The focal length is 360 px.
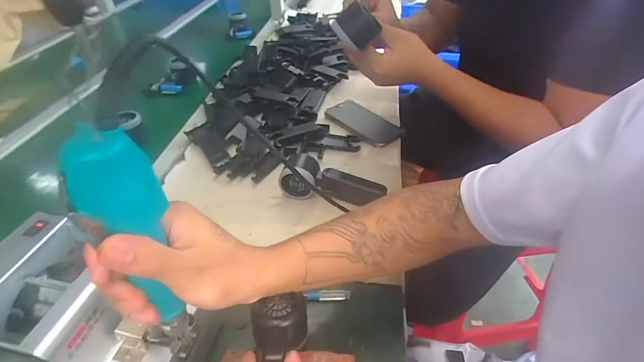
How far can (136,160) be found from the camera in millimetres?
213

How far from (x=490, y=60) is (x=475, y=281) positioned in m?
0.62

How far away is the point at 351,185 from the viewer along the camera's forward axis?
561 millimetres

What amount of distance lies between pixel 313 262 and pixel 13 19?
123.5 centimetres

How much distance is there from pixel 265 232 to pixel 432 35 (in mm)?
624

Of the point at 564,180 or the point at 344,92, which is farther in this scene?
the point at 344,92

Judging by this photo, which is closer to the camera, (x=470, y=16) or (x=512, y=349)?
(x=470, y=16)

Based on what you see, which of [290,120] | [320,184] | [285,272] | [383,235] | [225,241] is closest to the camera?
[225,241]

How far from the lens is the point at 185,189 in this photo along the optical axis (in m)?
0.60

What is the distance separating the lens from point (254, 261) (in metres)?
0.29

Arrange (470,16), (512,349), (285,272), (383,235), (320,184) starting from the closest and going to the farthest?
(285,272) → (383,235) → (320,184) → (470,16) → (512,349)

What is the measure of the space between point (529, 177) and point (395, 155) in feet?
1.20

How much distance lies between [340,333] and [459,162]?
509 mm

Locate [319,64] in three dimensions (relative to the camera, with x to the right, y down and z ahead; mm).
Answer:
(-6, -300, 930)

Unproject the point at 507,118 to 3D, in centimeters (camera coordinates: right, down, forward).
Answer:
(32.7, -11.1, 63.3)

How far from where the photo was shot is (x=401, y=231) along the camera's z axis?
0.36m

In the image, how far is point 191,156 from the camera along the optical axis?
66.3 centimetres

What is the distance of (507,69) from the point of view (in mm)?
950

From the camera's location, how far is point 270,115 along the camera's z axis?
0.77 m

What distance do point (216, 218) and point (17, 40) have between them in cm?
96.5

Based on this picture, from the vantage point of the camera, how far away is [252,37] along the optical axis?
1.24 metres

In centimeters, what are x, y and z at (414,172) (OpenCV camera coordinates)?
(33.5, -3.1, 129.8)

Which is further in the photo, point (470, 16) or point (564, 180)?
point (470, 16)
